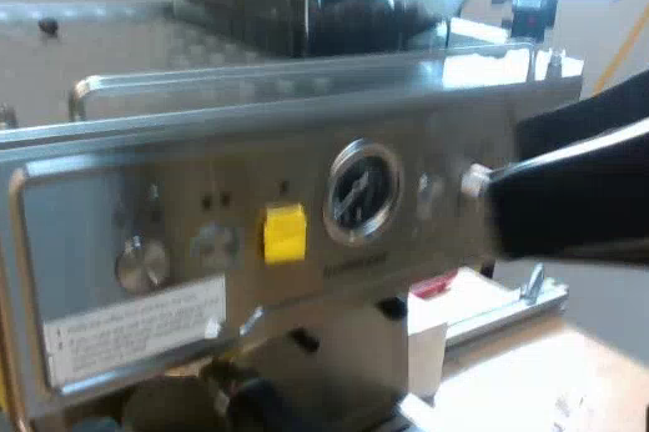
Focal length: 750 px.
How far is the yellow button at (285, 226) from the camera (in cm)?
30.3
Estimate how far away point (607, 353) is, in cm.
80.0
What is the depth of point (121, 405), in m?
0.414
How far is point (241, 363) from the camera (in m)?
0.361
